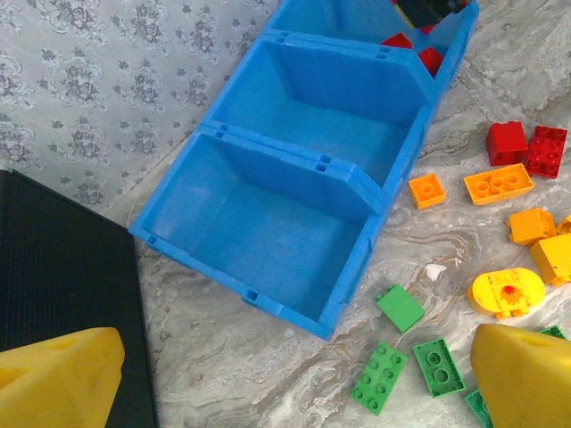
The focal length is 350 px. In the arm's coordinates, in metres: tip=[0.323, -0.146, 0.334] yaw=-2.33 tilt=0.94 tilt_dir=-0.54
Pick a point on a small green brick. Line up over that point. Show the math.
Small green brick: pixel (384, 369)
Where the gripper would land: (380, 377)
Offset right in the image ≈ 0.005 m
Offset up in the image ≈ 0.008 m
Image right, in the arm's axes = (cos(yaw), sin(yaw)) = (cos(-2.33), sin(-2.33)) = (-0.688, -0.725)
Image up, in the arm's axes = (-sin(yaw), cos(yaw)) = (0.725, -0.688)
Move = offset right × image right + offset up × image up = 0.005 × (-0.688, -0.725) + 0.008 × (0.725, -0.688) = (0.002, -0.009) m
Target = tip + move = (0.323, -0.146) + (0.002, -0.009) = (0.325, -0.155) m
Length of the move = √(0.002² + (-0.009)²) = 0.009 m
Lined up before the move (within 0.02 m)? 0.009 < 0.02, so yes
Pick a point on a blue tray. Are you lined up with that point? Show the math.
Blue tray: pixel (274, 200)
Where the gripper would land: (380, 377)
Offset right in the image ≈ -0.118 m
Offset up in the image ≈ 0.223 m
Image right, in the arm's axes = (cos(yaw), sin(yaw)) = (cos(-2.33), sin(-2.33)) = (-0.688, -0.725)
Image up, in the arm's axes = (-sin(yaw), cos(yaw)) = (0.725, -0.688)
Move = offset right × image right + offset up × image up = -0.118 × (-0.688, -0.725) + 0.223 × (0.725, -0.688) = (0.243, -0.068) m
Target = tip + move = (0.323, -0.146) + (0.243, -0.068) = (0.566, -0.214) m
Length of the move = √(0.243² + (-0.068)²) = 0.252 m
Lined up (within 0.02 m)? 0.252 ≥ 0.02, so no
